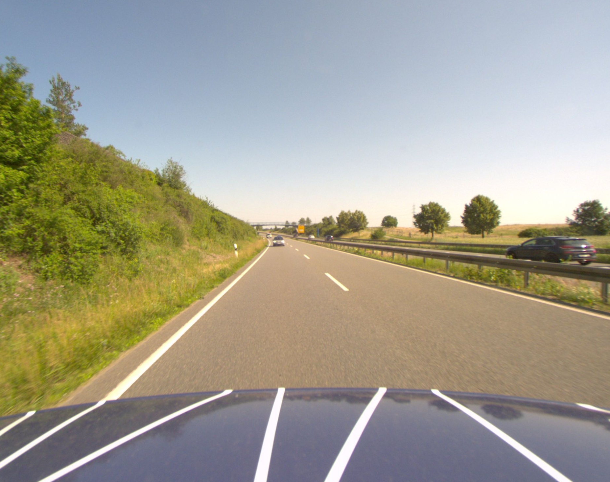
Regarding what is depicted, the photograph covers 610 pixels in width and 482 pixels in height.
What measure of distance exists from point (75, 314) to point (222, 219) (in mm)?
30470

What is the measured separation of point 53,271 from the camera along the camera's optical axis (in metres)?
6.97

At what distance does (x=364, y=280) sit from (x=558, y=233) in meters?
70.2

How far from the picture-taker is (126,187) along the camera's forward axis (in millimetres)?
12702

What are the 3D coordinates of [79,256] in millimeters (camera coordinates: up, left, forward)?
(-504, 7270, 9036)

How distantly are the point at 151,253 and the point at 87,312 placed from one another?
788 centimetres

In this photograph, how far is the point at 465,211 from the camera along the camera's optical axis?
6228 centimetres

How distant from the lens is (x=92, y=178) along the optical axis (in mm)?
10218

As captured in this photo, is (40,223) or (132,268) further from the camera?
(132,268)

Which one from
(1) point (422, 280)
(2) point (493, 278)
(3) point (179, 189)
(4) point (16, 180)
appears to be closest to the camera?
(4) point (16, 180)

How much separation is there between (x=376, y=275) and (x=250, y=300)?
615cm

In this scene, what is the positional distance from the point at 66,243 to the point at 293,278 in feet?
25.2

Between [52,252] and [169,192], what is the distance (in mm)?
19116

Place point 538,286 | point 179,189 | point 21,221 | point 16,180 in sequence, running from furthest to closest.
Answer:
point 179,189
point 538,286
point 21,221
point 16,180

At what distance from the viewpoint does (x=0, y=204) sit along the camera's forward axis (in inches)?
274

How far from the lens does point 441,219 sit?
57.6 m

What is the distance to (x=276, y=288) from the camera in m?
9.60

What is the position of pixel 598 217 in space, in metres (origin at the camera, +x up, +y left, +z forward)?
(4.56, -56.31, 62.78)

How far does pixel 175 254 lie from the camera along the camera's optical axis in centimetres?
1616

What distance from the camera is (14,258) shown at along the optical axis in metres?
6.79

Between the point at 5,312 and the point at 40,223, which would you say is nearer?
the point at 5,312

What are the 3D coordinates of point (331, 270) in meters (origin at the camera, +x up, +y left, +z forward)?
(-1.39, -1.18, 14.40)
